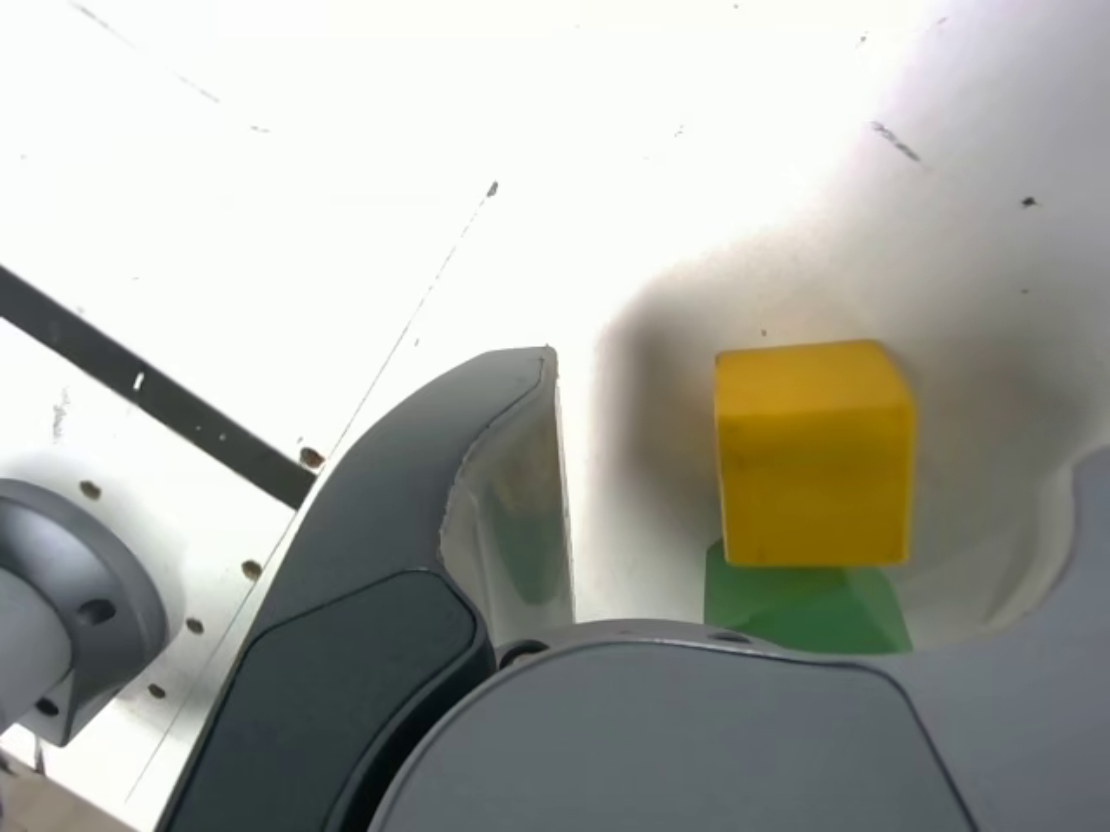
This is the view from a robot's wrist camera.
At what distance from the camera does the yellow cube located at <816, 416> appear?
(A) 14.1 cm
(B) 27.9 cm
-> (A)
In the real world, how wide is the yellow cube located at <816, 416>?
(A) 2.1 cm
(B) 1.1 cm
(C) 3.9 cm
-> (C)
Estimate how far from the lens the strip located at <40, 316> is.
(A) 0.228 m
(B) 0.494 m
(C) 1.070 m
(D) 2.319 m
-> (A)
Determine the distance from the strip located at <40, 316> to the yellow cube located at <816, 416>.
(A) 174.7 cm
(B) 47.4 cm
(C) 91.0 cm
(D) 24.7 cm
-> (D)
